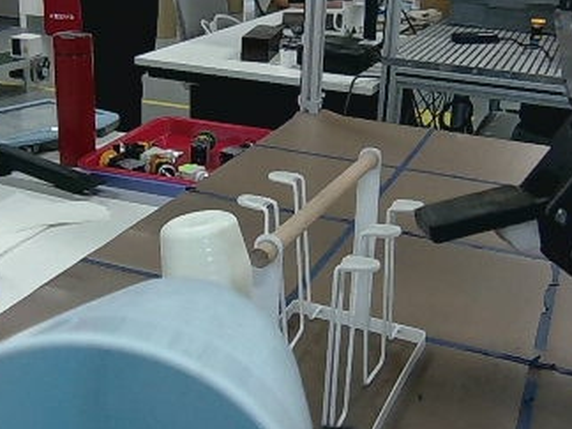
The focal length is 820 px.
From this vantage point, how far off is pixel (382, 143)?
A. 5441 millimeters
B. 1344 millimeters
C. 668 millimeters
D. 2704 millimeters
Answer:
B
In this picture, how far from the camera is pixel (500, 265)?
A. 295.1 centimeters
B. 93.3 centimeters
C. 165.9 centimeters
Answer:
B
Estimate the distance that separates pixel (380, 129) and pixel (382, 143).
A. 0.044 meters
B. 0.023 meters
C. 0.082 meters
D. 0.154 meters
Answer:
C
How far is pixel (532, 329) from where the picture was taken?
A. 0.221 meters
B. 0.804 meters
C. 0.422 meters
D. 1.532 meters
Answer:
B
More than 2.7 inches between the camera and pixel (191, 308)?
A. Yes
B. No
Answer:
A
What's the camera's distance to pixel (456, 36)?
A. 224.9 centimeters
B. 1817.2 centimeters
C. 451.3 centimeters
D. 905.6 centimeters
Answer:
A
